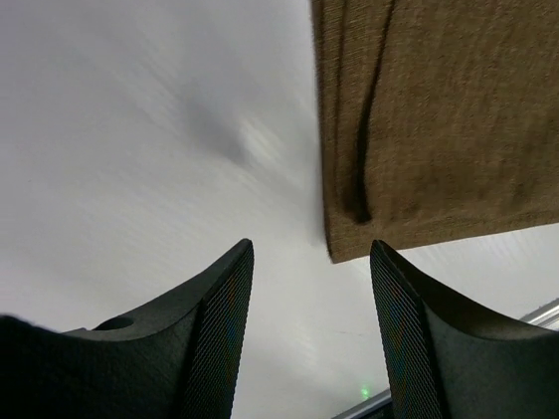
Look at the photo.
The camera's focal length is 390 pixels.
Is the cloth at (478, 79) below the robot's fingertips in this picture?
no
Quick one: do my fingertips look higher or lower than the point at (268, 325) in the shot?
higher
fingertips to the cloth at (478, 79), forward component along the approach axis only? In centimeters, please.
5.9
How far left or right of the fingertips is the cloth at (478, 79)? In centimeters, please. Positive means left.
-7.0
